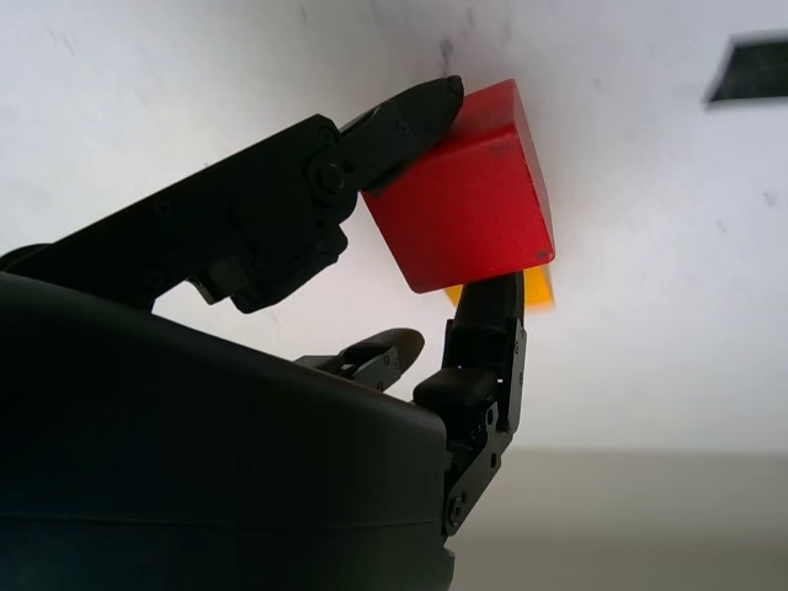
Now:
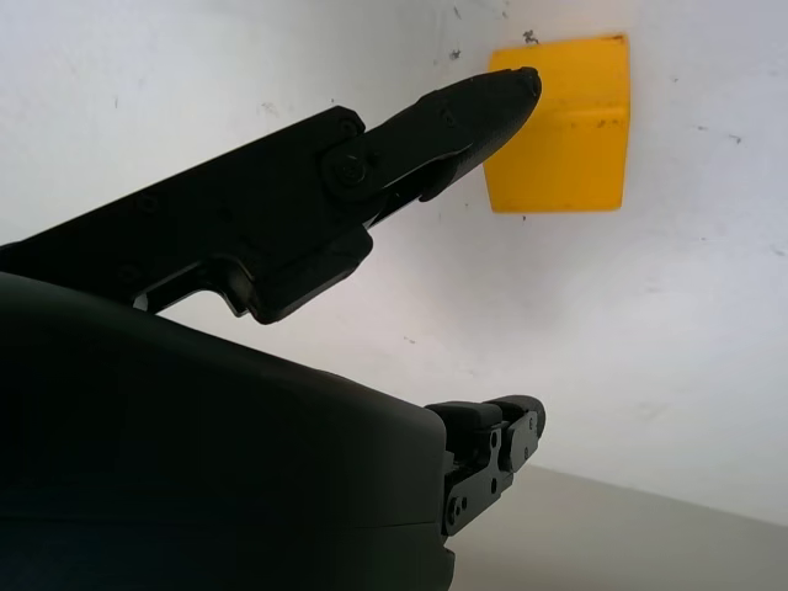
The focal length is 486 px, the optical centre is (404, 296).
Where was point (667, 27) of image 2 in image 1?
[561, 189]
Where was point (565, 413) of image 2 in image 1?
[572, 421]
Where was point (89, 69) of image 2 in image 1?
hidden
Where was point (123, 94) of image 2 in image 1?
hidden
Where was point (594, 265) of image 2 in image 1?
[559, 323]
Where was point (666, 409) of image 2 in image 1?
[656, 405]
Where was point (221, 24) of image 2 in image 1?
hidden
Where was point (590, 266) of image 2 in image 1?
[556, 324]
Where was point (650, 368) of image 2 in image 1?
[631, 380]
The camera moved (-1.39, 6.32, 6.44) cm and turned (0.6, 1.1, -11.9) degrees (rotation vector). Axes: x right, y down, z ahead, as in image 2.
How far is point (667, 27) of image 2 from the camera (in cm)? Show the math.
In image 1: (561, 189)
Lens distortion: small
With the camera's turn undone = (561, 189) rotated by (-0.6, -1.1, 11.9) degrees = (568, 228)
Disparity in y = 228 - 27 = 201 px
Pixels from centre = 228 - 296 = -68 px
Depth = (focal length * move down - pixels from centre * move ahead) / disparity = (486 * 6.32 - (-68) * 6.44) / 201 = (3071.52 - (-437.92)) / 201 = 3509.44 / 201 = 17.5 cm
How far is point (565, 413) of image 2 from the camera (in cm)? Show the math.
In image 1: (572, 421)
Lens distortion: small
With the camera's turn undone = (572, 421) rotated by (-0.6, -1.1, 11.9) degrees = (532, 457)
Disparity in y = 457 - 413 = 44 px
Pixels from centre = 457 - 296 = 161 px
Depth = (focal length * move down - pixels from centre * move ahead) / disparity = (486 * 6.32 - 161 * 6.44) / 44 = (3071.52 - 1036.84) / 44 = 2034.68 / 44 = 46.2 cm
